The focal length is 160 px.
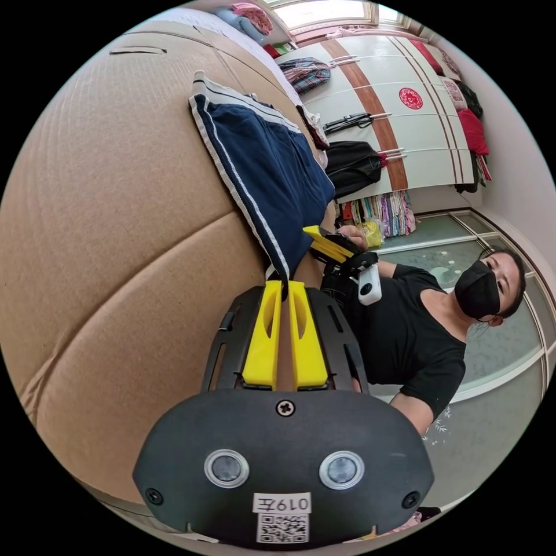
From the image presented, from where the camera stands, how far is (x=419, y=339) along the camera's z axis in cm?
33.7

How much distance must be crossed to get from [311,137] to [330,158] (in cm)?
135.8

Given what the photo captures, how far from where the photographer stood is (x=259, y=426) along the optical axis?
0.041 meters

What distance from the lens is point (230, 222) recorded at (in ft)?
0.619

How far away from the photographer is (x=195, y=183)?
14.7cm

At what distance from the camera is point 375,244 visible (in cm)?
220.8

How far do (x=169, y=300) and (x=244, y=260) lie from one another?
106mm

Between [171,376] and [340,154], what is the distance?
2.546 m

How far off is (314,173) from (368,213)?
2.371 meters

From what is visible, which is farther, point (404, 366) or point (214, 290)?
point (404, 366)

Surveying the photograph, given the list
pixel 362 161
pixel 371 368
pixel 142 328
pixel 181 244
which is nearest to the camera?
pixel 142 328

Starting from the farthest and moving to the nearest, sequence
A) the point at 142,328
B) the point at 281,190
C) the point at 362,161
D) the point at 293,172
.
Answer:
1. the point at 362,161
2. the point at 293,172
3. the point at 281,190
4. the point at 142,328

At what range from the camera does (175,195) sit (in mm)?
126

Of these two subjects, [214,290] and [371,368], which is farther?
[371,368]

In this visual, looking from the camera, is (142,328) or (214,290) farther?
(214,290)

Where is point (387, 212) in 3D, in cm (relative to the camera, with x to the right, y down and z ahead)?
(171.1, -109.4, 213.7)

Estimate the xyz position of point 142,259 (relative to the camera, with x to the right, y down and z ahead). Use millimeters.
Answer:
(-108, -17, 100)

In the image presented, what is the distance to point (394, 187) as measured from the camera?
1.806 metres

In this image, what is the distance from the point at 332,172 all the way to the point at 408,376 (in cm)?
237.3

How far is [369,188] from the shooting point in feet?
6.398

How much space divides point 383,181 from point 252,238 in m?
2.610

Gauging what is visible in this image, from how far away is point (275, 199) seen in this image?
224 mm

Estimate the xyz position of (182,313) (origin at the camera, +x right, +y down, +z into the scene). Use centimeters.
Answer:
(-8.5, 2.8, 12.6)
